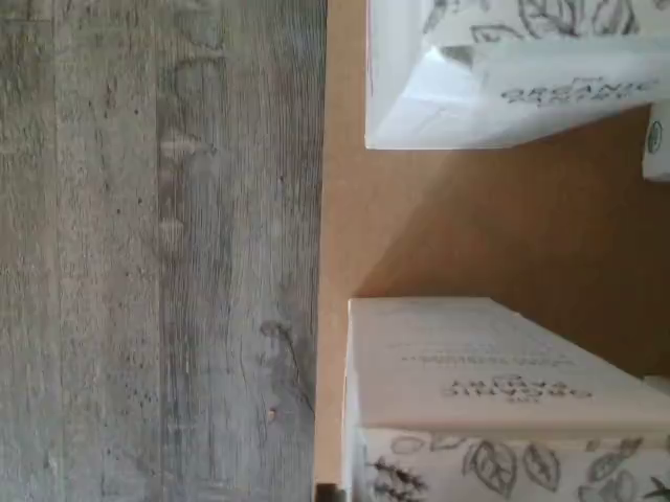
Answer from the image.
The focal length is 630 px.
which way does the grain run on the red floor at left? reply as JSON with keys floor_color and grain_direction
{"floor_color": "grey, not red", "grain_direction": "up and down the image"}
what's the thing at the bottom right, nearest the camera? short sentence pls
It's a white Organic Pantry box with leaf drawings on its side.
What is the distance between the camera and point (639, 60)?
The camera sees point (639, 60) at a depth of 10.9 cm.
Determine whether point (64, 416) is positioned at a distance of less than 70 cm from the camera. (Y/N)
Y
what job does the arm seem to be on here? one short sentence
It looks like it's picking up or setting down small packaged goods.
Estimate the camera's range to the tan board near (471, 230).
The distance between the lens and the tan board near (471, 230) is 29.1 cm.
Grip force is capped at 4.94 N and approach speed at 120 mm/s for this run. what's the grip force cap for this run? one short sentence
Grip force is capped at 4.94 N.
